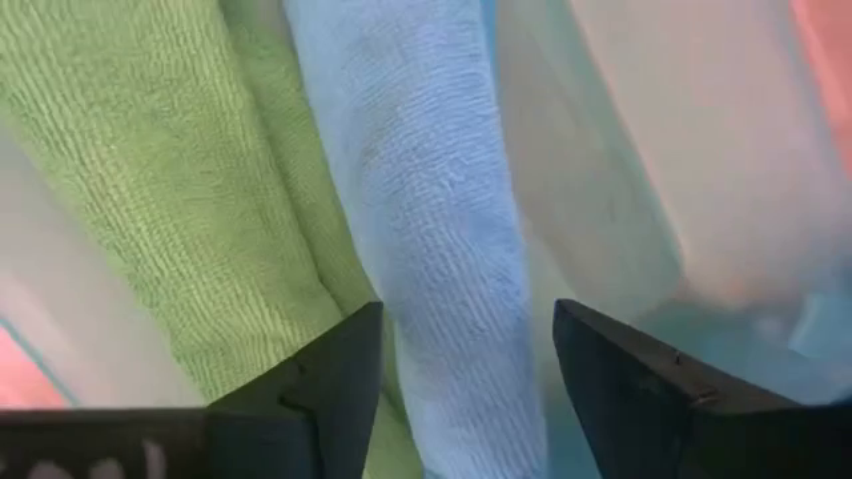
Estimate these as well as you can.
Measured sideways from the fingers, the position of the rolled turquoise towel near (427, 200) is 10 millimeters left.
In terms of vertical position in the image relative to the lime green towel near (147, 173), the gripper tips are further down.
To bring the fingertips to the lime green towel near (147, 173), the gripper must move 87 millimeters left, 32 millimeters up and 21 millimeters forward.
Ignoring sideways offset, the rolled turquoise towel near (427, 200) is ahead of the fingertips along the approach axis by 13 millimeters.
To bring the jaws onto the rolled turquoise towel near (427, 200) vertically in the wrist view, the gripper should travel 26 millimeters up.
